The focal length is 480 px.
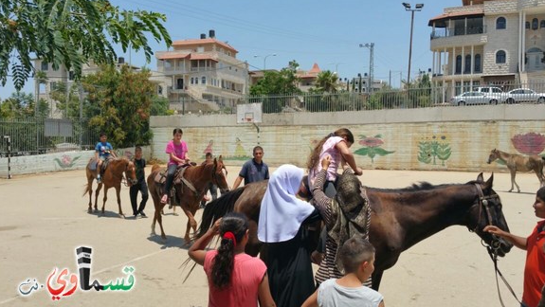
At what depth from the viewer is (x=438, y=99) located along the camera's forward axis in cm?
2846

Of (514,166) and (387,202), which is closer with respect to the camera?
(387,202)

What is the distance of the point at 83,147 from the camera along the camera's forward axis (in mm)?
30041

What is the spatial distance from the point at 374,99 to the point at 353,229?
87.1ft

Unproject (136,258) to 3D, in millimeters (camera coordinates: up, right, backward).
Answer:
(-1834, -2389, -8500)

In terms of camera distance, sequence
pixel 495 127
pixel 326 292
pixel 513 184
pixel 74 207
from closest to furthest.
1. pixel 326 292
2. pixel 74 207
3. pixel 513 184
4. pixel 495 127

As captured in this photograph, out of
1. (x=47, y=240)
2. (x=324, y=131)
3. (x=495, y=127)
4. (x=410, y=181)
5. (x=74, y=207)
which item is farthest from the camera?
(x=324, y=131)

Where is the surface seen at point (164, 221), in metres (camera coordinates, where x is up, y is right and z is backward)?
(-1.76, -2.80, -12.61)

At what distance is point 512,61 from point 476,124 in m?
30.5

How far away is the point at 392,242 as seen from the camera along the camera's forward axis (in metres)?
4.75

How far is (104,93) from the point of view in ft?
103

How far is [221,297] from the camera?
3170mm

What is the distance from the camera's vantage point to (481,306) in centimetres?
587

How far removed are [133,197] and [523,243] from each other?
10.7 m

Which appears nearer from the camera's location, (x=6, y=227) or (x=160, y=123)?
(x=6, y=227)

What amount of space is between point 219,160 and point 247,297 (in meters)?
6.74

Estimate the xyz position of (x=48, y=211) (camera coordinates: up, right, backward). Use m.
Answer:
(-1.68, -6.42, -14.00)

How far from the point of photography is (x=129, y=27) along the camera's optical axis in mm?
3172

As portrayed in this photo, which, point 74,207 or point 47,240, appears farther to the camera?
point 74,207

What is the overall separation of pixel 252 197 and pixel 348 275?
9.32 feet

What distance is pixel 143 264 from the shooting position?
805 cm

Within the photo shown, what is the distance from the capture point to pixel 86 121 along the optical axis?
30.3m

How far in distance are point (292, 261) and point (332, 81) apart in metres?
51.3
